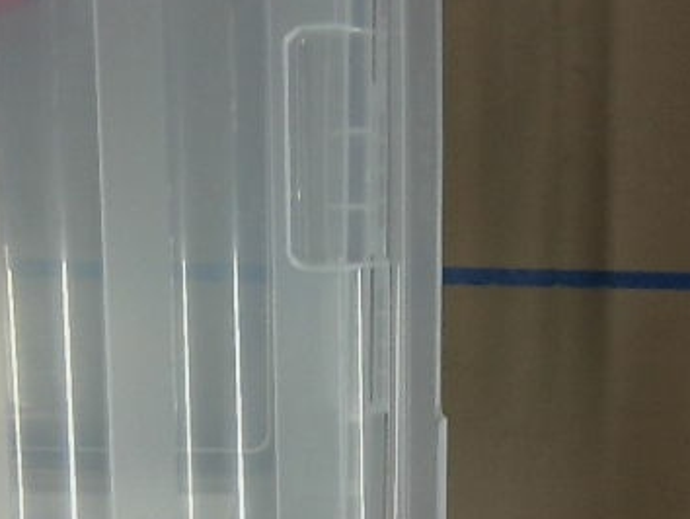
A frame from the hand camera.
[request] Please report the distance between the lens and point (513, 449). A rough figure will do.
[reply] 52 centimetres from the camera.
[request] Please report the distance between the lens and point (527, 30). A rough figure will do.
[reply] 50 centimetres from the camera.
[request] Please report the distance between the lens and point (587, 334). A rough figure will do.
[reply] 51 centimetres from the camera.
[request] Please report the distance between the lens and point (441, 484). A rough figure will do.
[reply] 33 centimetres from the camera.
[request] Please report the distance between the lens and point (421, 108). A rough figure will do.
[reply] 32 centimetres from the camera.
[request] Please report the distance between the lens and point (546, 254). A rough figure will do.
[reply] 51 centimetres from the camera.
